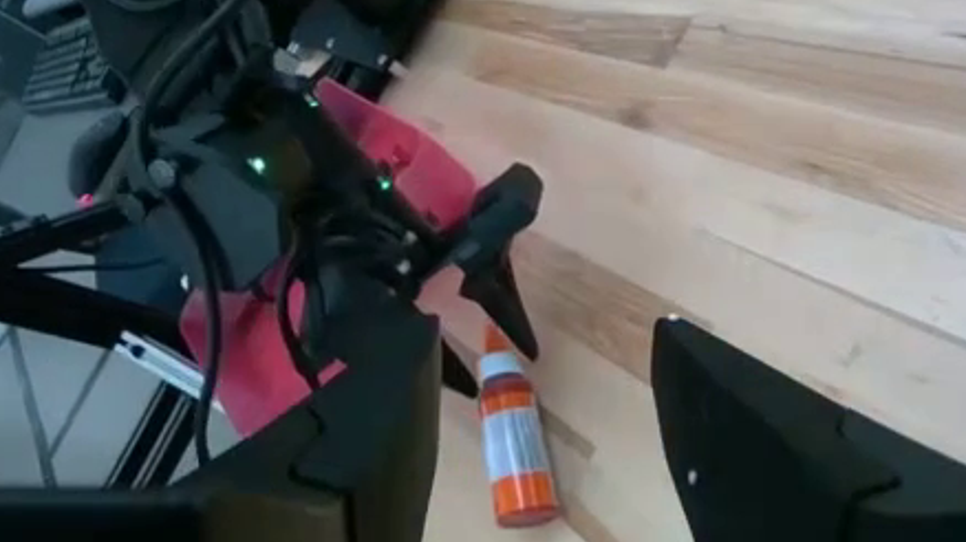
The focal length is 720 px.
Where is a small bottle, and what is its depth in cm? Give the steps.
Pixel: (517, 454)
Opposite edges: (483, 429), (538, 420)
Size in the image = sqrt((538 - 483)^2 + (429 - 420)^2) = 56 px
Real size: about 3.1 cm
Depth = focal length * real size / size in the image = 720 * 3.1 / 56 = 39.9 cm
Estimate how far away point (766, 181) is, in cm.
38.9
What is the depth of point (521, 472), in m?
0.388
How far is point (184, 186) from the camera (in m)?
0.311
